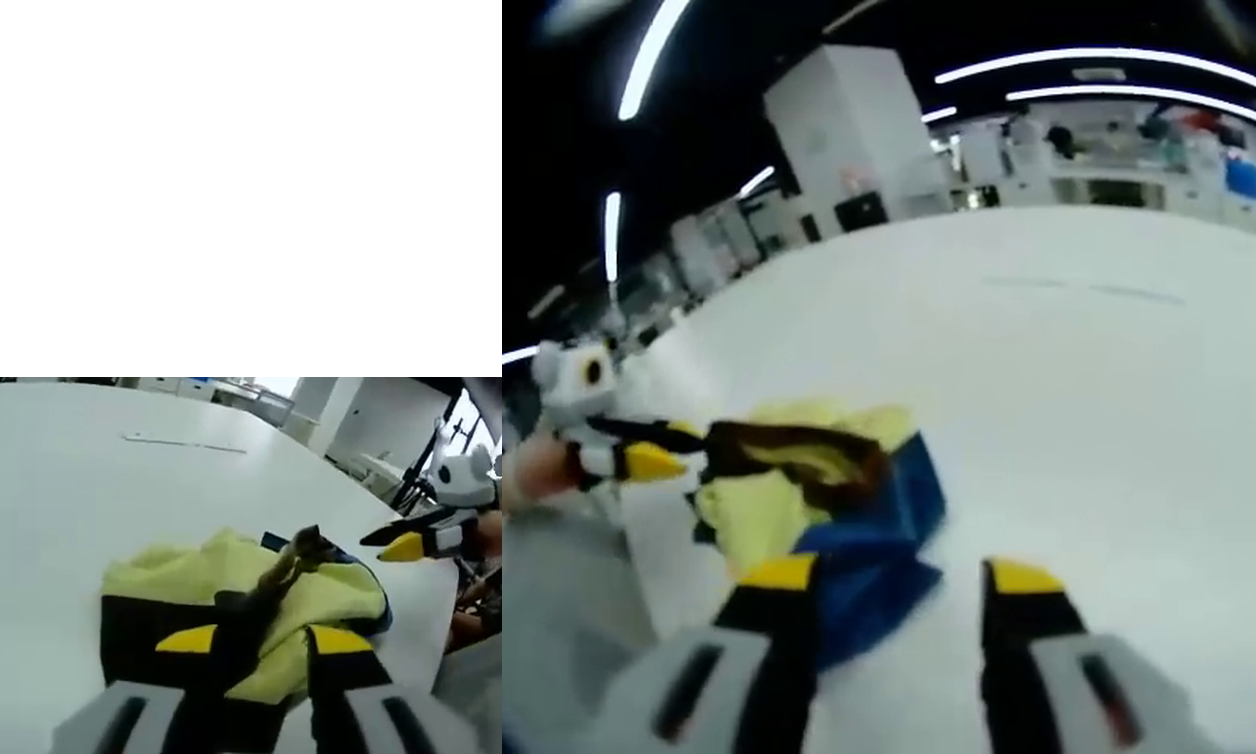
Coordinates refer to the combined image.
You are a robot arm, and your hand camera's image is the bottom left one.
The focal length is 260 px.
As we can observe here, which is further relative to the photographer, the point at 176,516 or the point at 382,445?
the point at 382,445

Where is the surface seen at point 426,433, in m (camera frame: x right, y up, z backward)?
(3.284, 2.287, -3.373)

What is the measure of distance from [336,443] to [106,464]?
5.36m

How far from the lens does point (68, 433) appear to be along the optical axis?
1.049 feet

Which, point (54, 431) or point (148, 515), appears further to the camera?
point (54, 431)

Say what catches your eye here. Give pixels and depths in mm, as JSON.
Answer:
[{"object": "white table", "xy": [46, 504], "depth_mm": 201}, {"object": "garment", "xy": [249, 584], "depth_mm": 182}, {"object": "white pillar", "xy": [328, 390], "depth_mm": 3383}]

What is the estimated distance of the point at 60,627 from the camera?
0.14m

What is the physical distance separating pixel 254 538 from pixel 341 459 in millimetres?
5087

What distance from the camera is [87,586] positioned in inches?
6.70

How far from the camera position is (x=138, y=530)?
240 mm

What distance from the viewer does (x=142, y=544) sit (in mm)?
228

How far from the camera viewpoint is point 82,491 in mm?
241

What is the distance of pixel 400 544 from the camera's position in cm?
18.7

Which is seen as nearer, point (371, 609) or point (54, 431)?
point (371, 609)

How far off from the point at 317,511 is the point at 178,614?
359 millimetres

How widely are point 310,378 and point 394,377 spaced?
1821mm

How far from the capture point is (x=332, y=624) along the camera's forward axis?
0.580 ft

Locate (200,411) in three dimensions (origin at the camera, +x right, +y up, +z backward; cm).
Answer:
(-18.6, 52.9, -75.2)
